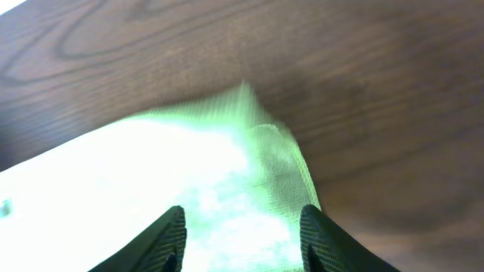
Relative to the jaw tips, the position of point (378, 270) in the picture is lower.
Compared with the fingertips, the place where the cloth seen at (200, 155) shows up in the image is higher.
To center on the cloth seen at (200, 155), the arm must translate left.
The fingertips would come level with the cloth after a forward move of 8.0 centimeters.
